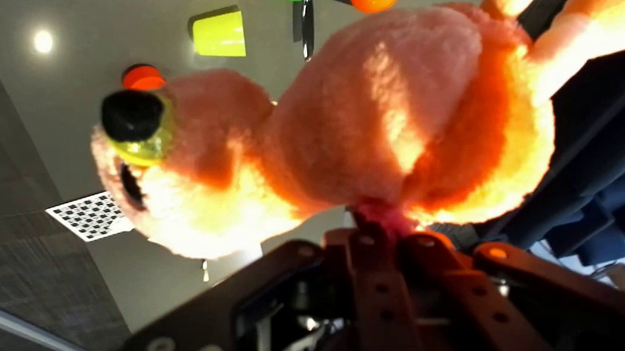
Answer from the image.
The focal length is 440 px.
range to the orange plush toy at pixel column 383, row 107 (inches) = 5.5
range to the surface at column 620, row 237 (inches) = 101.4
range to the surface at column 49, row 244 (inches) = 91.2
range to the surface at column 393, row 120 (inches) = 5.6
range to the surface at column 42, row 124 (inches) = 32.5
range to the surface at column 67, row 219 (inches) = 40.7
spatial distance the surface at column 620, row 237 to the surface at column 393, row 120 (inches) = 118.5
